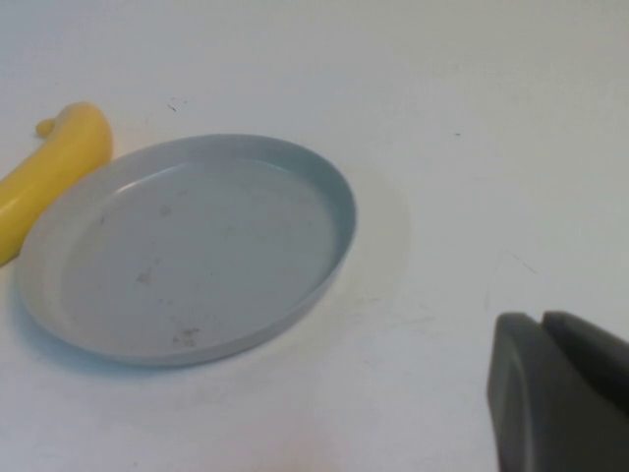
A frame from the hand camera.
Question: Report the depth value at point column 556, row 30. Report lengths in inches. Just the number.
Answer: 20.5

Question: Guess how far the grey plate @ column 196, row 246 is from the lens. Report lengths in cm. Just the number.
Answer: 34.3

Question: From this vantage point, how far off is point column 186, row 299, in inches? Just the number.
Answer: 12.3

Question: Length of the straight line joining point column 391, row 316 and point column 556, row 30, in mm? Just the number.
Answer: 361

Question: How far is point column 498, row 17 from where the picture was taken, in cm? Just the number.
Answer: 54.9

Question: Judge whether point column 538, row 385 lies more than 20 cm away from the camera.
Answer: Nope.

